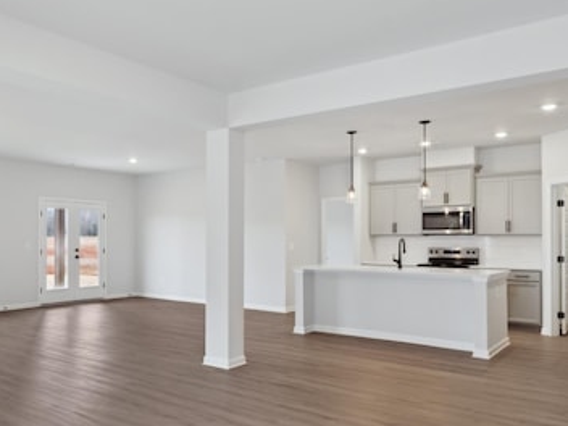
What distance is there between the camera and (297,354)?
5.95 meters

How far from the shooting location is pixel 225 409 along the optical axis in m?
3.94

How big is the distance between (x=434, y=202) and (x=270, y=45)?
18.7 feet

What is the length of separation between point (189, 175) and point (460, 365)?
22.1ft

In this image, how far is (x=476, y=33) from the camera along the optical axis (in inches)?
160

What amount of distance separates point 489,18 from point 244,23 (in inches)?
64.1

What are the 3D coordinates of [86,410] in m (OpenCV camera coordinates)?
(-1.51, 1.52, 3.71)

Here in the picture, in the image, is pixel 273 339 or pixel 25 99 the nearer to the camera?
pixel 25 99

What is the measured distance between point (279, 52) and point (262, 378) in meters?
2.91

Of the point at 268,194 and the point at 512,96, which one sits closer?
the point at 512,96

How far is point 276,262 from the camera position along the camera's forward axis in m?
9.42

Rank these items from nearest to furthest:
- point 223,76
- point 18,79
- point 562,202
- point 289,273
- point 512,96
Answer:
point 18,79 → point 223,76 → point 512,96 → point 562,202 → point 289,273

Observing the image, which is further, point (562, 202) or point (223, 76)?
point (562, 202)

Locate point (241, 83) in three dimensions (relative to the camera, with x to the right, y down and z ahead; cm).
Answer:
(-43, -122, 497)

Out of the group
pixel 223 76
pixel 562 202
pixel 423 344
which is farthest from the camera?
pixel 562 202

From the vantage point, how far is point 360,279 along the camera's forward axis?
7.20m

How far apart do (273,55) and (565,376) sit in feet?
13.5

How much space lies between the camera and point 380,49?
14.0 ft

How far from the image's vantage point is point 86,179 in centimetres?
1032

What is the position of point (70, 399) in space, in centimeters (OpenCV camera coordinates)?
(-175, 154, 395)

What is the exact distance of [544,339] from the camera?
7.39 m

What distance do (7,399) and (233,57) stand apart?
3.37m

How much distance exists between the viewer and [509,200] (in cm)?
865
